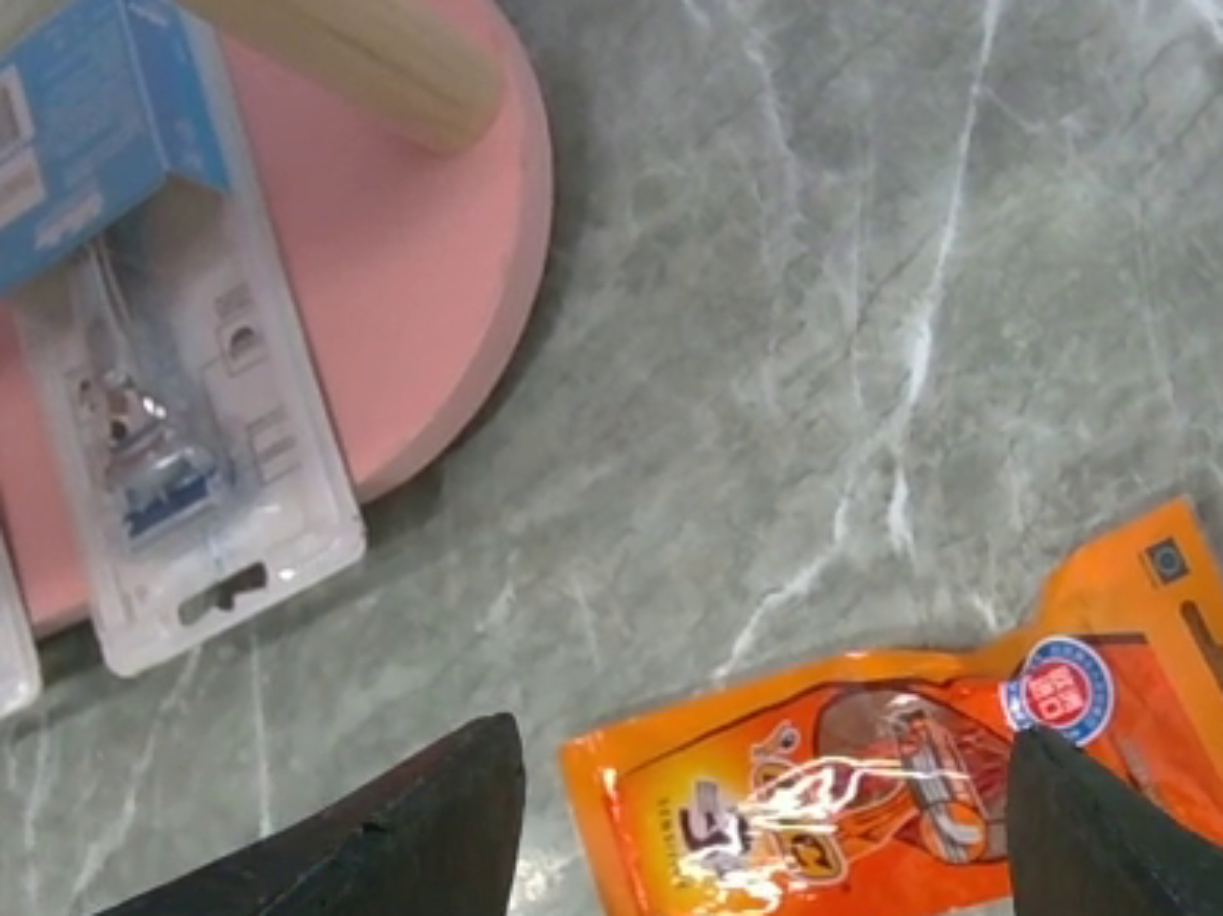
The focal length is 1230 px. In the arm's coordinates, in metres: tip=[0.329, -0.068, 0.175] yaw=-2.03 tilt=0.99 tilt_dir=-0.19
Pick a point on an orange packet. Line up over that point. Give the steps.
Orange packet: at (933, 776)
Where the gripper would land: (1033, 715)
Gap right in the image ≈ -0.019 m
Gap up in the image ≈ -0.014 m
Image right, in the arm's axes = (cos(yaw), sin(yaw)) = (cos(-2.03), sin(-2.03)) = (-0.443, -0.896)
Image up, in the arm's axes = (-sin(yaw), cos(yaw)) = (0.896, -0.443)
Move = gap right · image right + gap up · image up = -0.019 · (-0.443, -0.896) + (-0.014) · (0.896, -0.443) = (-0.004, 0.023) m
Goal = tip + move = (0.329, -0.068) + (-0.004, 0.023) = (0.325, -0.045) m
Length of the move = √((-0.004)² + 0.023²) = 0.023 m
Lined up to begin with (within 0.02 m)? 0.023 ≥ 0.02, so no
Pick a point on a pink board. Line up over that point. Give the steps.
Pink board: at (448, 204)
Where the gripper would land: (1033, 715)
Gap right in the image ≈ -0.152 m
Gap up in the image ≈ 0.138 m
Image right, in the arm's axes = (cos(yaw), sin(yaw)) = (cos(-2.03), sin(-2.03)) = (-0.443, -0.896)
Image up, in the arm's axes = (-sin(yaw), cos(yaw)) = (0.896, -0.443)
Move = gap right · image right + gap up · image up = -0.152 · (-0.443, -0.896) + 0.138 · (0.896, -0.443) = (0.191, 0.075) m
Goal = tip + move = (0.329, -0.068) + (0.191, 0.075) = (0.520, 0.007) m
Length of the move = √(0.191² + 0.075²) = 0.205 m
Lined up to begin with (within 0.02 m)? 0.205 ≥ 0.02, so no
